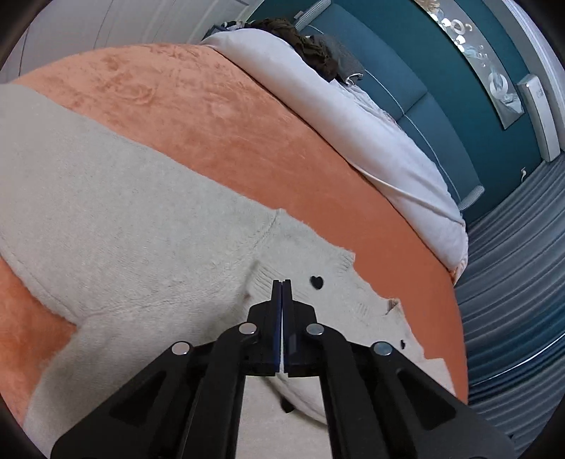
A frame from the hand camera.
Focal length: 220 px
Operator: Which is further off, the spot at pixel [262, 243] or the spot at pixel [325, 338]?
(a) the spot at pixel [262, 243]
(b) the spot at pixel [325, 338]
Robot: a
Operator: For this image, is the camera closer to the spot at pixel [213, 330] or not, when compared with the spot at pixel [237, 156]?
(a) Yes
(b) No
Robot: a
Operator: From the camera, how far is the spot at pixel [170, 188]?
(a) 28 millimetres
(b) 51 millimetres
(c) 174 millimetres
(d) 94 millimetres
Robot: c
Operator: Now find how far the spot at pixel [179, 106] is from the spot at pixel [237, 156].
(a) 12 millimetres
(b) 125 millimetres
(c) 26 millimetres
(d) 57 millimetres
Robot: b
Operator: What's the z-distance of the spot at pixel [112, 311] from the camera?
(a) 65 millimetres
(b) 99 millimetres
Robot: b
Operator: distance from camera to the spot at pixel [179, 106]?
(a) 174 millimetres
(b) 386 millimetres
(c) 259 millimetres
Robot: c
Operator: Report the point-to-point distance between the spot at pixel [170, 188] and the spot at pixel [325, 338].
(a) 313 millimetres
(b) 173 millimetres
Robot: b
